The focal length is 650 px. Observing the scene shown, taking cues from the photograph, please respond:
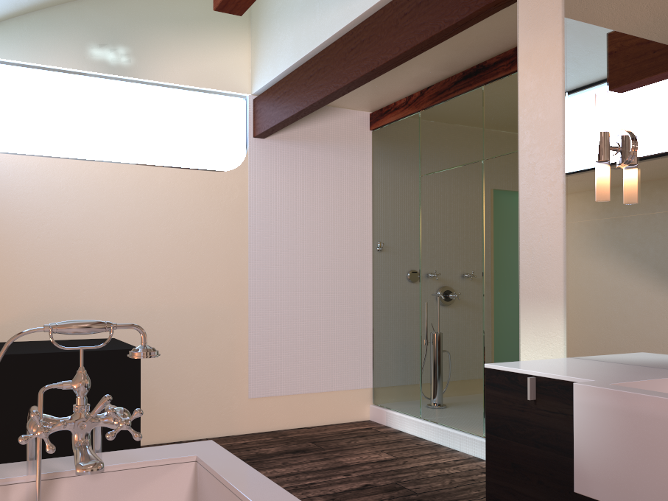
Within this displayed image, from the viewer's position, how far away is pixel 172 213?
4.59m

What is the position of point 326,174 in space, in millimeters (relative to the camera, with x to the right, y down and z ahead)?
(-58, -593, 5185)

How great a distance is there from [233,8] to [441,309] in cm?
275

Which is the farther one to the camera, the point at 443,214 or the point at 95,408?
the point at 443,214

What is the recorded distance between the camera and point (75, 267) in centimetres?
427

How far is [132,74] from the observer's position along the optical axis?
15.0 feet

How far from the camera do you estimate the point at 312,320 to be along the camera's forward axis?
5.05 meters

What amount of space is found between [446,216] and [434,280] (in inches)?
18.0

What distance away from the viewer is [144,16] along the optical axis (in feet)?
15.2

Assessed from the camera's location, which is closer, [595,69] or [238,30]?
[595,69]

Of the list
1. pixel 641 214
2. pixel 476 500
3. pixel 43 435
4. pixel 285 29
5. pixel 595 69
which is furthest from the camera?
pixel 285 29

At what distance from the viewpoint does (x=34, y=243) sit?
164 inches

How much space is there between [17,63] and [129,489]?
3.55 metres

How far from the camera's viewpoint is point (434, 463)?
3973 mm

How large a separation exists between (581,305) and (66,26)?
12.5 ft

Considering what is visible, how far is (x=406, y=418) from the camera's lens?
4.80m

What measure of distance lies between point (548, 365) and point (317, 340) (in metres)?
3.22

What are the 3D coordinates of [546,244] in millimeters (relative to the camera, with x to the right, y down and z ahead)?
(741, -21, 2285)

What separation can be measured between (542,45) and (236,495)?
6.10ft

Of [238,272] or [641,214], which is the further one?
[238,272]

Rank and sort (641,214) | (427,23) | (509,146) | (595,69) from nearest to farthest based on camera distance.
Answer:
(641,214), (595,69), (427,23), (509,146)

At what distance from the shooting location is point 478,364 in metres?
4.14

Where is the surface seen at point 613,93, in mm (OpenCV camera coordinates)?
(870, -487, 2063)
